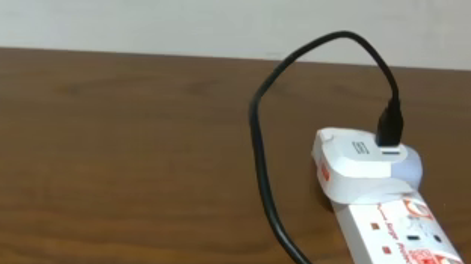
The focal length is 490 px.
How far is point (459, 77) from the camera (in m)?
0.63
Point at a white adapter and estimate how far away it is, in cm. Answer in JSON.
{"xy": [409, 263], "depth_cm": 30.6}
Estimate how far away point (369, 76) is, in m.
0.61
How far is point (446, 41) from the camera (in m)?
0.63
